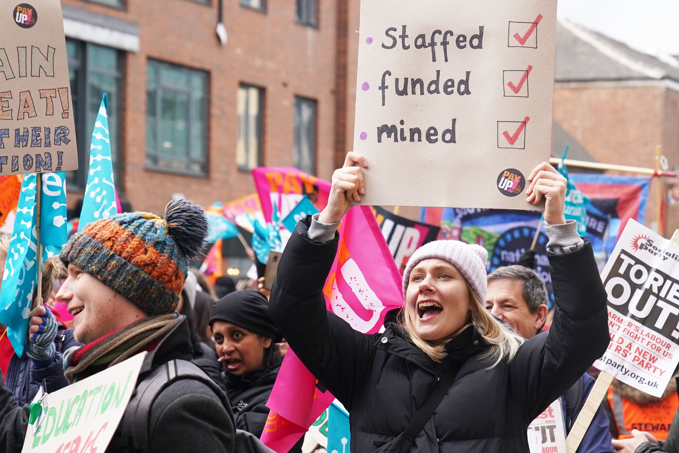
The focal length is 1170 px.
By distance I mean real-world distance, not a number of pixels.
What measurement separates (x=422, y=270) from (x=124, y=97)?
18.4 m

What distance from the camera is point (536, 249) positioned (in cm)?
884

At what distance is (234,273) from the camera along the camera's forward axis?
1088 cm

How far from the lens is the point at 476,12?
11.3 ft

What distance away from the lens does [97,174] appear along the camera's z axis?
5343 millimetres

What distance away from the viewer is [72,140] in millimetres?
4203

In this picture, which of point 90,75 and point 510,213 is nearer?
point 510,213

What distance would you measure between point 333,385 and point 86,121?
18.0 metres

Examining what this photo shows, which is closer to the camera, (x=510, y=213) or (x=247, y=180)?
(x=510, y=213)

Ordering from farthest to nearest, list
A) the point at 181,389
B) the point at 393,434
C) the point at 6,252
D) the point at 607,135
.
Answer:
1. the point at 607,135
2. the point at 6,252
3. the point at 393,434
4. the point at 181,389

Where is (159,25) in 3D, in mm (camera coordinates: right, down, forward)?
(-3340, -3717, 21913)

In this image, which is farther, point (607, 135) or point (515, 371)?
point (607, 135)

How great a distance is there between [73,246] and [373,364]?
945mm

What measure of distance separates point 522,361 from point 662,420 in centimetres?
380

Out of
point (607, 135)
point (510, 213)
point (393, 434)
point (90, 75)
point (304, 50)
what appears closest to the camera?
point (393, 434)

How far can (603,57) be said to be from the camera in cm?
4064

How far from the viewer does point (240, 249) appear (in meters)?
25.5

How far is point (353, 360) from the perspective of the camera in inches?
131

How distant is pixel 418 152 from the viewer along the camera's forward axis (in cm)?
339

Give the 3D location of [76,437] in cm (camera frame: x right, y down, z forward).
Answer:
(-58, 47, 256)

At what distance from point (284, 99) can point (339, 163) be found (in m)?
2.04

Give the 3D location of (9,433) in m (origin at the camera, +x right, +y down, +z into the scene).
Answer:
(-0.84, 0.52, 2.93)

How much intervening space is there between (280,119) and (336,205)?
21.6 m
